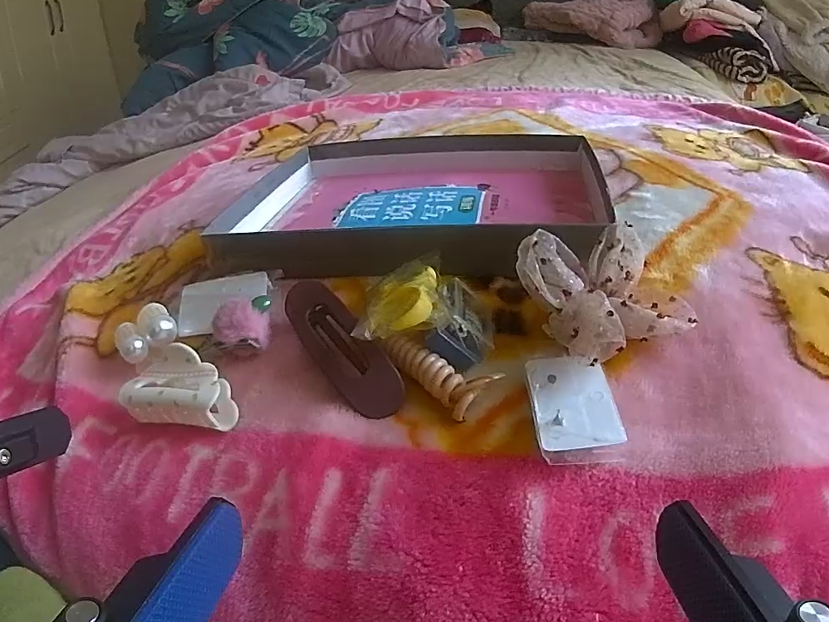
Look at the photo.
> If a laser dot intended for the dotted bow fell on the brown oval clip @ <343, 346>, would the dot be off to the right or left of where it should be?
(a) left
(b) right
a
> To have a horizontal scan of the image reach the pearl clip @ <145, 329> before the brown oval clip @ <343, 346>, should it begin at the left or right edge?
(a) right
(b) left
b
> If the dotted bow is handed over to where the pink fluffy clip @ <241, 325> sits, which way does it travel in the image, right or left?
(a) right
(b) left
b
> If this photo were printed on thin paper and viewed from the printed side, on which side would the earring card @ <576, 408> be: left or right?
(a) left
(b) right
b
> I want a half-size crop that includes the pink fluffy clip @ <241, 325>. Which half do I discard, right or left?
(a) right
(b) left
a
